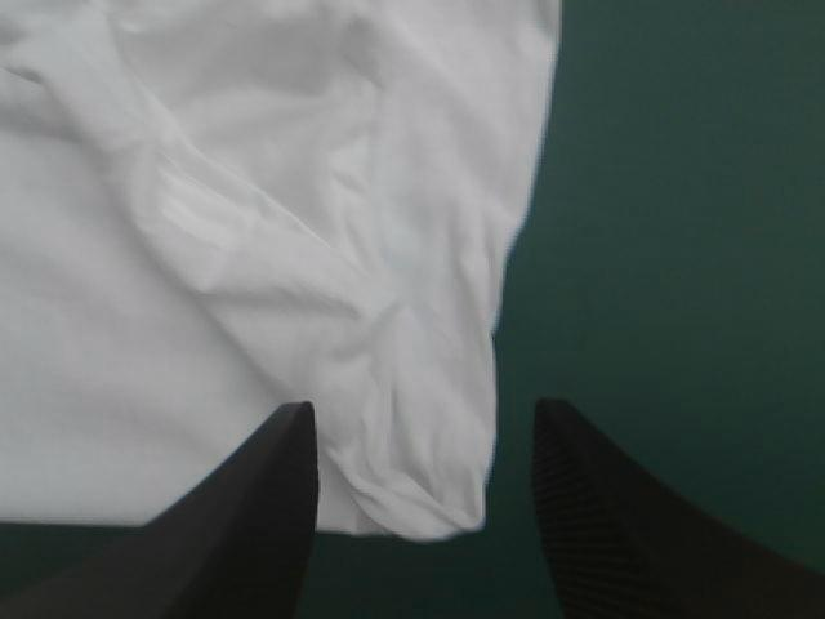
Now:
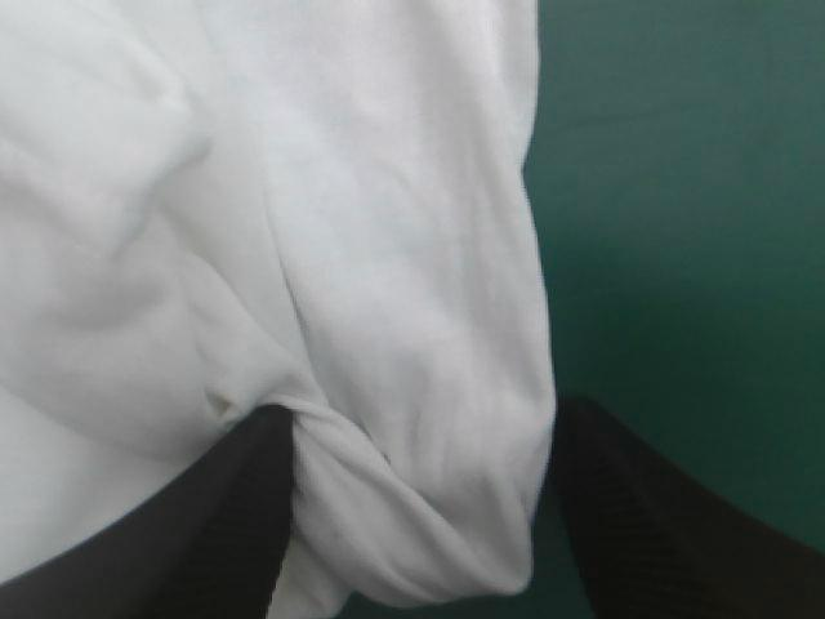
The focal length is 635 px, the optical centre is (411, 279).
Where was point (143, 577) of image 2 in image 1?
on the gripper
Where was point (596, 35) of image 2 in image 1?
[529, 297]
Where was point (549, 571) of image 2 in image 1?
[496, 530]
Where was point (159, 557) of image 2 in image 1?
on the gripper
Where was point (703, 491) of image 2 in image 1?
on the gripper
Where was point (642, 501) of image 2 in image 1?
on the gripper
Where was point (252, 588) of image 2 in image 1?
on the gripper
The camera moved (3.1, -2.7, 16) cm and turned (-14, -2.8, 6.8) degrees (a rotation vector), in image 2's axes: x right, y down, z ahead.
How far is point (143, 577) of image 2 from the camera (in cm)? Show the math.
In image 1: it moves with the camera, so can't triangulate
Depth ~ 6.7 cm
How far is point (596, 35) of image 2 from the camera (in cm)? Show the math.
In image 1: (529, 297)
Lens distortion: small
With the camera's turn undone = (529, 297) rotated by (14, 2.8, -6.8) degrees = (557, 123)
Shift in y = 123 - 35 = 88 px
Pixels from centre = 123 - 279 = -156 px
Depth = (focal length * move down - pixels from centre * move ahead) / shift = (635 * (-2.7) - (-156) * 16) / 88 = (-1714.5 - (-2496)) / 88 = 781.5 / 88 = 8.9 cm
